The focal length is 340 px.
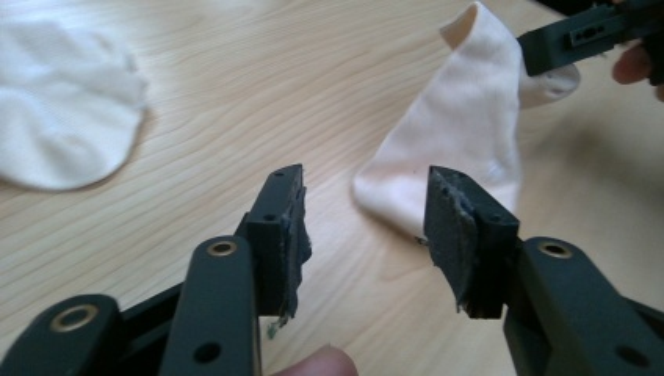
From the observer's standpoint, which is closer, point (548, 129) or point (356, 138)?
point (356, 138)

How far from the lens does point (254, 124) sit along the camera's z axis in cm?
19.2

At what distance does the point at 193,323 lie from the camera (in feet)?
0.174

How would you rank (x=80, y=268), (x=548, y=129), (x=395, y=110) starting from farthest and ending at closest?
1. (x=548, y=129)
2. (x=395, y=110)
3. (x=80, y=268)

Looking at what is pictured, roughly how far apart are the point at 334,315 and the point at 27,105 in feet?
0.520

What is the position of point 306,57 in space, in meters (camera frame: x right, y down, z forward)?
(-0.018, -0.096, 0.250)

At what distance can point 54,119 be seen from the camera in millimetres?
148

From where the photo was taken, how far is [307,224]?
157 mm

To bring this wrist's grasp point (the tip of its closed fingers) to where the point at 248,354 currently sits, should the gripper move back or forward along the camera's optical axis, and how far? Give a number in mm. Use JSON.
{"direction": "back", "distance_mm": 64}

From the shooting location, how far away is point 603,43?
0.591ft

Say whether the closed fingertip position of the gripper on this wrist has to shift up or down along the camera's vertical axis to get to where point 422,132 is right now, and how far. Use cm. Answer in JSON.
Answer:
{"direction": "up", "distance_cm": 3.5}

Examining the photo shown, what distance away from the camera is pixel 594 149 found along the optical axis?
261 millimetres

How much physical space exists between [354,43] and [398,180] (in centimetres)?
15.7

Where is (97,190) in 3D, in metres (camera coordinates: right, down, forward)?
(-0.099, 0.001, 0.144)

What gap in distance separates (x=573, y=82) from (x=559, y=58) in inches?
0.98

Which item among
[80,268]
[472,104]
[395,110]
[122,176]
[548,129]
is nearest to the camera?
[80,268]

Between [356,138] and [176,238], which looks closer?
[176,238]

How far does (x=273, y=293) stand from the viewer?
7.6 cm

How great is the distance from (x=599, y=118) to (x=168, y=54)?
1.159ft

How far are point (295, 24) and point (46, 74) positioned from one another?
180mm

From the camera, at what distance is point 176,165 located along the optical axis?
0.161 m

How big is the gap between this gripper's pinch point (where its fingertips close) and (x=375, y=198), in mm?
59

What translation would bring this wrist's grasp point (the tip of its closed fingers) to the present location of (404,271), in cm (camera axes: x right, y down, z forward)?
(2.3, 3.2, 4.1)

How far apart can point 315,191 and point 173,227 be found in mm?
67

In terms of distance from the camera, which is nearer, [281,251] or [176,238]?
[281,251]

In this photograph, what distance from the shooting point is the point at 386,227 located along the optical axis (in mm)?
166

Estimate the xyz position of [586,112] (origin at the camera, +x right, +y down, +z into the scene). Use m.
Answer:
(0.229, -0.067, 0.301)
